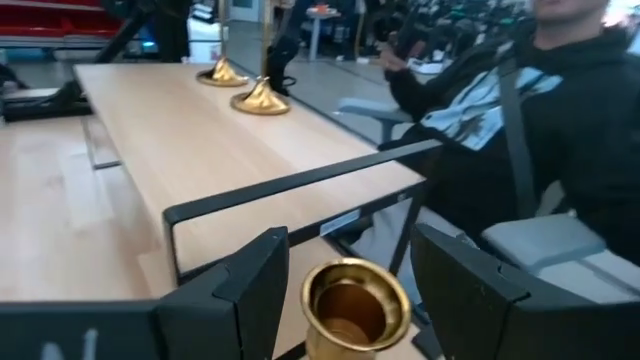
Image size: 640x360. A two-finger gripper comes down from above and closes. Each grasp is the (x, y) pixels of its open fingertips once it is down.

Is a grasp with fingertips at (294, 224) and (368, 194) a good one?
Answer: No

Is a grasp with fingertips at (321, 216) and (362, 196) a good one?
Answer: No

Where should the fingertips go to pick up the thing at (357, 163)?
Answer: [[339, 188], [376, 213]]

